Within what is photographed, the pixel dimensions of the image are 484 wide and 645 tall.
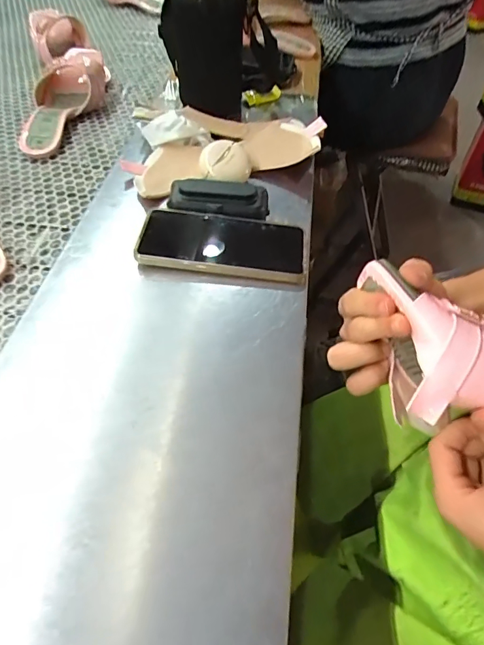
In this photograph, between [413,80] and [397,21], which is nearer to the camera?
[397,21]

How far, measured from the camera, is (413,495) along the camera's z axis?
377 millimetres

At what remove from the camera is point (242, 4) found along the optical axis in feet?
1.818

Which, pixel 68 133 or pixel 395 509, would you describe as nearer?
pixel 395 509

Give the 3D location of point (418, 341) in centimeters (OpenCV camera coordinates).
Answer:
(11.6, 1.3, 27.9)

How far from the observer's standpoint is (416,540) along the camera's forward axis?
0.358 metres

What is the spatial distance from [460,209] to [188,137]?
1.642 m

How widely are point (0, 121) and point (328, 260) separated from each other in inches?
43.89

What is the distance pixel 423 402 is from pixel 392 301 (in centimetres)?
7.2

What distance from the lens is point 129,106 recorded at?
2.216ft

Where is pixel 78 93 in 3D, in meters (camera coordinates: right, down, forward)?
(-0.250, -0.349, 0.645)

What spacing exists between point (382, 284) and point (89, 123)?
0.534 m

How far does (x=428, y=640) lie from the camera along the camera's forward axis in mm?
332

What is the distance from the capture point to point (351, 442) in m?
0.505

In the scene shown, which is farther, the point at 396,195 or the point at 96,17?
the point at 396,195

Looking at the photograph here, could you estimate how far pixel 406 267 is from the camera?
299 millimetres

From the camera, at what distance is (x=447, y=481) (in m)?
0.297

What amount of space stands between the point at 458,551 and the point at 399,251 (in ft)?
5.466

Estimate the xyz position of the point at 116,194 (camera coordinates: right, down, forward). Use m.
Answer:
(-0.142, -0.145, 0.480)

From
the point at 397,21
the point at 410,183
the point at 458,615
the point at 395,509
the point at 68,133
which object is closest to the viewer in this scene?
the point at 458,615

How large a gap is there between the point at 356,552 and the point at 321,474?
10.4 cm

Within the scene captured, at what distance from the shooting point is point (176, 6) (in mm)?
443

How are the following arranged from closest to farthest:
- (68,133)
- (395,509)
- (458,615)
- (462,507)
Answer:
1. (462,507)
2. (458,615)
3. (395,509)
4. (68,133)
